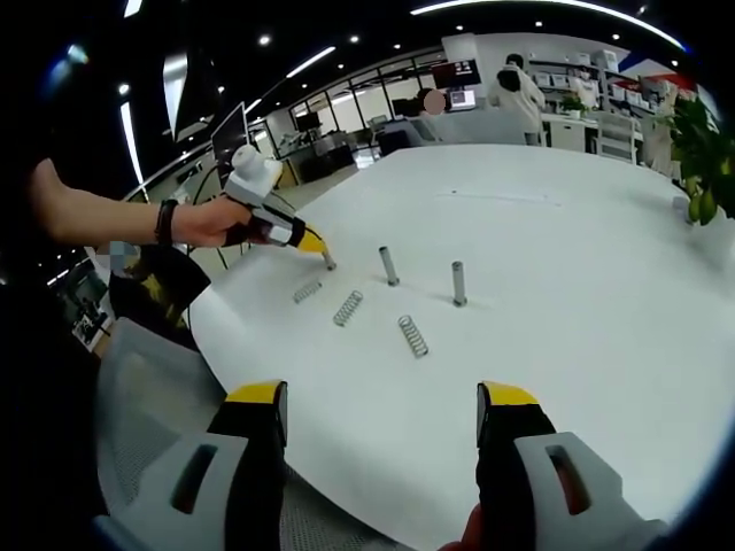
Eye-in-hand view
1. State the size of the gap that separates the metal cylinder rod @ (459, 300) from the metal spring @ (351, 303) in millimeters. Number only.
128
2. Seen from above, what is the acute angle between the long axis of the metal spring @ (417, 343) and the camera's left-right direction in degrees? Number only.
75
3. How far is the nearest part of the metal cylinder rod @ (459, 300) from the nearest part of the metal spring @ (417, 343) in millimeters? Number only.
53
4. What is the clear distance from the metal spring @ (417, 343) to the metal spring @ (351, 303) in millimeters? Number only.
70
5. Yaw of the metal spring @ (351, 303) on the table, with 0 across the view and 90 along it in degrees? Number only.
59
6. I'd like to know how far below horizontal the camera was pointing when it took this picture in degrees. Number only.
36
